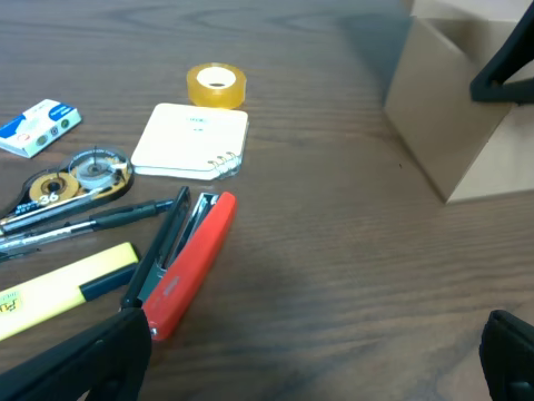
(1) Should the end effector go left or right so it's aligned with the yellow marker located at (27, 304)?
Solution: left
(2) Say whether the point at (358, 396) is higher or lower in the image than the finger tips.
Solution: lower
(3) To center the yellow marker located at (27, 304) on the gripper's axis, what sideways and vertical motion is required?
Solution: 15.2 cm to the left, 6.2 cm down
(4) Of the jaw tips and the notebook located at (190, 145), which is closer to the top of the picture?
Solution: the notebook located at (190, 145)
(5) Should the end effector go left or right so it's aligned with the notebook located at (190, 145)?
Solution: left
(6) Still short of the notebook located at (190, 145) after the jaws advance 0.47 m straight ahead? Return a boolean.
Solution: false
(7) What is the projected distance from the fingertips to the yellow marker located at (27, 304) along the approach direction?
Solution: 7.6 cm
